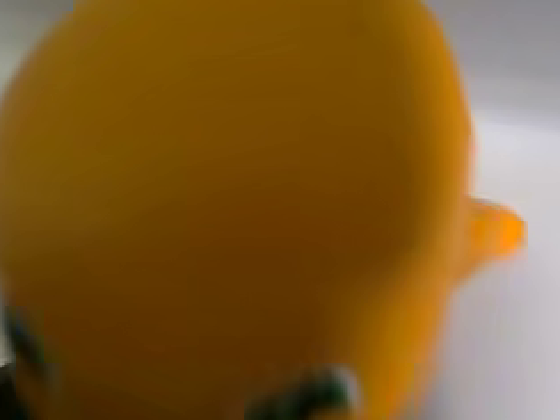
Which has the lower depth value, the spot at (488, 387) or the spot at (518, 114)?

the spot at (488, 387)

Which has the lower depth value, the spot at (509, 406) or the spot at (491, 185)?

the spot at (509, 406)

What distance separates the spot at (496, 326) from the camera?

~171 millimetres

